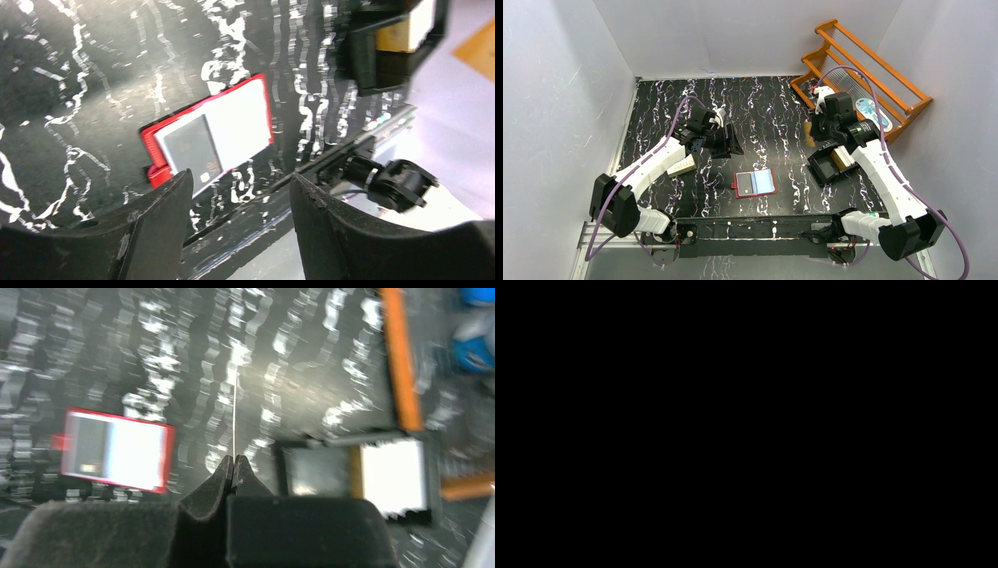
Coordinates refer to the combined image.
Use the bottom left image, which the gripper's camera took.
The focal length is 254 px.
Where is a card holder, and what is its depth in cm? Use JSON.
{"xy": [116, 448], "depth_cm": 36.7}
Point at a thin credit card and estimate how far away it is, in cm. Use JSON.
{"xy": [234, 410], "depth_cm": 35.8}
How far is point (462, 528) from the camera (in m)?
0.353
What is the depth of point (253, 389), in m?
0.354
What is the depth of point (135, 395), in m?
0.366
